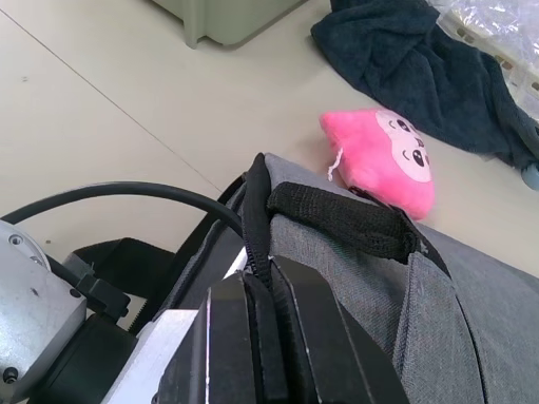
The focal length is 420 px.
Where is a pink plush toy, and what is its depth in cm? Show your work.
Position in the image: (382, 158)
Edges: (320, 125), (430, 178)
Size in pixels = √((430 − 320)² + (178 − 125)²) = 122 px
Real size ≈ 9.1 cm
Distance from the camera = focal length × real size ÷ size in pixels = 420 × 9.1 ÷ 122 = 31.3 cm
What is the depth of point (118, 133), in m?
0.32
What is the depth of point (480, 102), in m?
0.38
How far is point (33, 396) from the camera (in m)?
0.14
